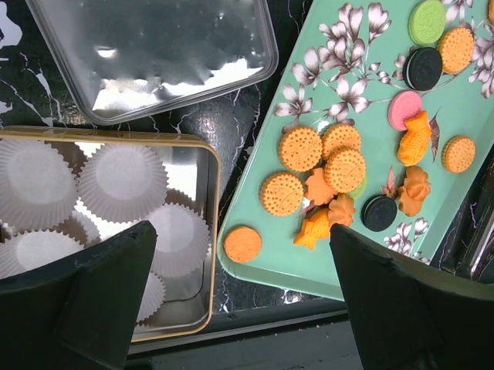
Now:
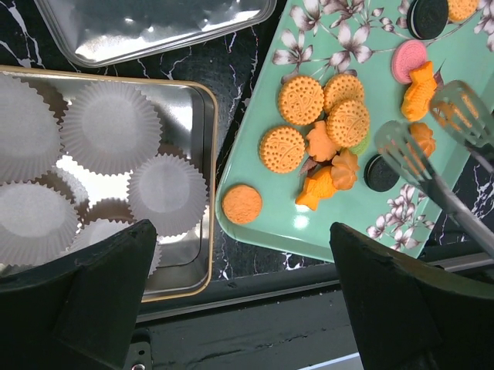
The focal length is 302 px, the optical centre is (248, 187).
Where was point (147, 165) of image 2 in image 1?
[155, 211]
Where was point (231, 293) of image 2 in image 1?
[231, 324]
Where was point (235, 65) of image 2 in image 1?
[238, 117]
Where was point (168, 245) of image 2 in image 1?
[172, 280]
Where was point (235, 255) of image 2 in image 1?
[235, 290]
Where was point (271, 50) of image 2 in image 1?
[273, 103]
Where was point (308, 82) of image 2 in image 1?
[307, 132]
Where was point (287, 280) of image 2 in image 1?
[285, 313]
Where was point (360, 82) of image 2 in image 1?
[357, 131]
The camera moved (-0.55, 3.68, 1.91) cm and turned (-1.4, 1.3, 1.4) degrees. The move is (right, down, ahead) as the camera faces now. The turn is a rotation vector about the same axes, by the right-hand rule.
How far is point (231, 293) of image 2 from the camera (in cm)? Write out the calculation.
In image 1: (231, 324)
Lens distortion: small
Without the rotation = (231, 324) rotated by (1.4, -1.3, -1.4) degrees = (228, 316)
Shift in y = 316 - 293 = 23 px
Pixels from centre = 316 - 187 = 129 px
Depth = (focal length * move down - pixels from centre * move ahead) / shift = (302 * 3.68 - 129 * 1.91) / 23 = (1111.36 - 246.39) / 23 = 864.97 / 23 = 37.6 cm
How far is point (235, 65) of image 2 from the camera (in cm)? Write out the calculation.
In image 1: (238, 117)
Lens distortion: small
Without the rotation = (238, 117) rotated by (1.4, -1.3, -1.4) degrees = (229, 109)
Shift in y = 109 - 65 = 44 px
Pixels from centre = 109 - 187 = -78 px
Depth = (focal length * move down - pixels from centre * move ahead) / shift = (302 * 3.68 - (-78) * 1.91) / 44 = (1111.36 - (-148.98)) / 44 = 1260.34 / 44 = 28.6 cm
